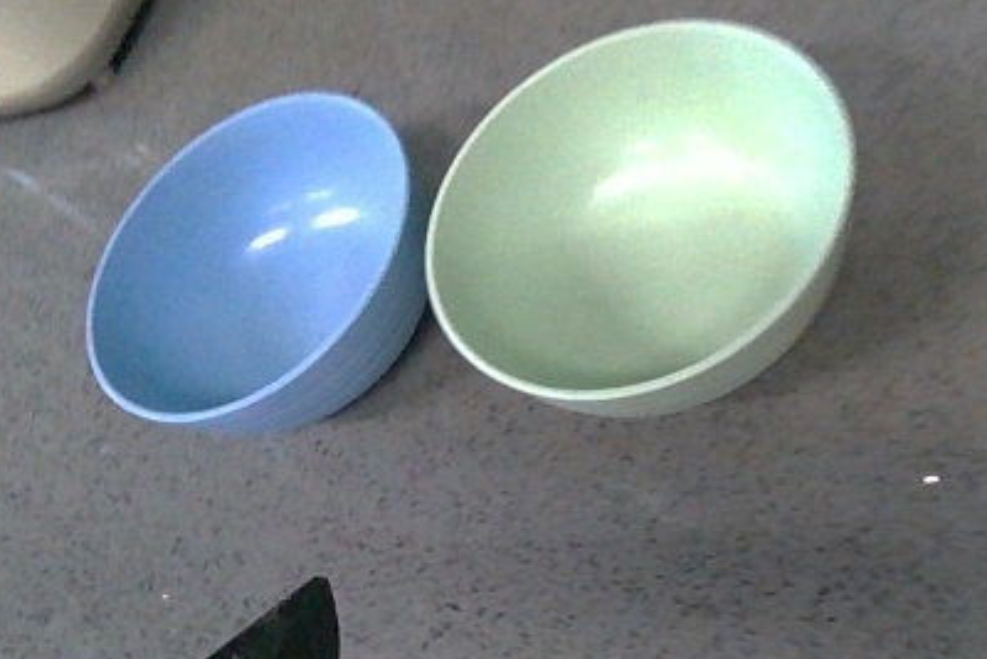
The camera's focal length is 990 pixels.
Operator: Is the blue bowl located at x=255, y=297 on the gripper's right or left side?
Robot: For the blue bowl located at x=255, y=297, it's left.
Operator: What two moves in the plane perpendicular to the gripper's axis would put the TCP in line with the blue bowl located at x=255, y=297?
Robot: The alignment correction needed for the blue bowl located at x=255, y=297 in the tool frame is 6.2 in to the left and 3.6 in down.
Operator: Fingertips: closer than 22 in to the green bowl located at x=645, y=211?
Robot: Yes.
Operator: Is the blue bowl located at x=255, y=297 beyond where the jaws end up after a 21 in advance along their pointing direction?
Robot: No.
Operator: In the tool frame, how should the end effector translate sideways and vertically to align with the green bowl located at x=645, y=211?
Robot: Move the gripper 0.2 in to the left and 1.9 in down.
